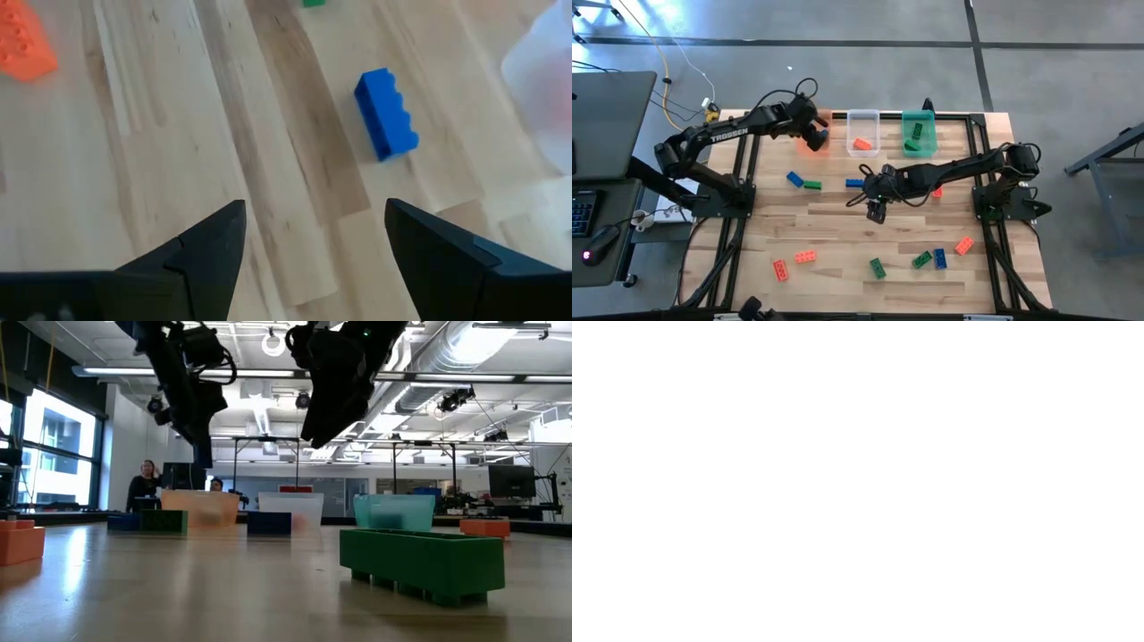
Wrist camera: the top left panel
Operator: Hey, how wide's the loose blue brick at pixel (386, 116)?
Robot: About 32 millimeters
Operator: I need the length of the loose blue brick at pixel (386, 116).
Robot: About 64 millimeters
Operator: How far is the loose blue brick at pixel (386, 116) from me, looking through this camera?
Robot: About 206 millimeters
